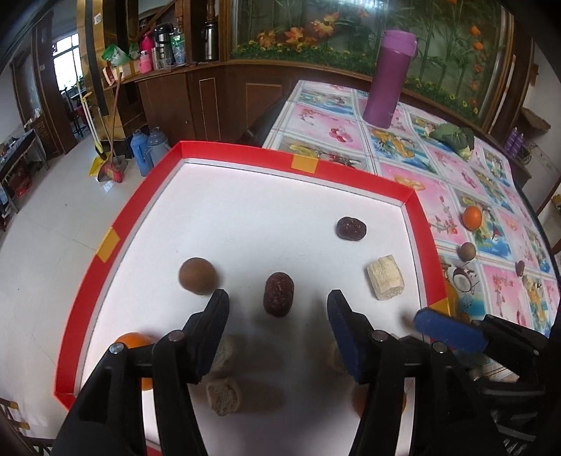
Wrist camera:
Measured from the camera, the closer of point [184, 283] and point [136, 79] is point [184, 283].
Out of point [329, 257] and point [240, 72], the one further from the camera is point [240, 72].
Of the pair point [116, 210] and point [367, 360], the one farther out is point [116, 210].
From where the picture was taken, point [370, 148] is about 0.306 metres away.
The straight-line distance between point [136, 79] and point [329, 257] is 1.649 metres.
